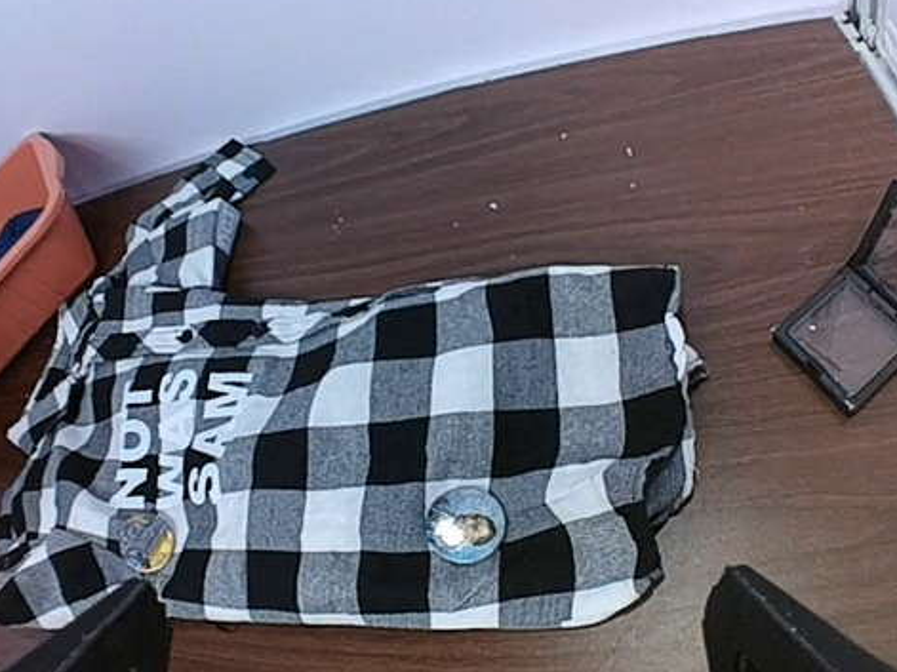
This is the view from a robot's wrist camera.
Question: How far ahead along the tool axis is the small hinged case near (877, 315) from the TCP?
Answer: 21.6 centimeters

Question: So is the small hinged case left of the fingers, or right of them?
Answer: Right

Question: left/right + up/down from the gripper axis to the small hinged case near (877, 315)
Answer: 26.0 centimeters to the right / 6.1 centimeters down

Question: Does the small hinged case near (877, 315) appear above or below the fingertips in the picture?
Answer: Above

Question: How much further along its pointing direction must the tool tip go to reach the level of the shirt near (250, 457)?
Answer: 23.9 centimeters

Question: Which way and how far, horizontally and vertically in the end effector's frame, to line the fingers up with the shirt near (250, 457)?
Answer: 11.1 centimeters to the left / 16.9 centimeters down

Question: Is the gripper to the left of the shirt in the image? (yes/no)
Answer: No

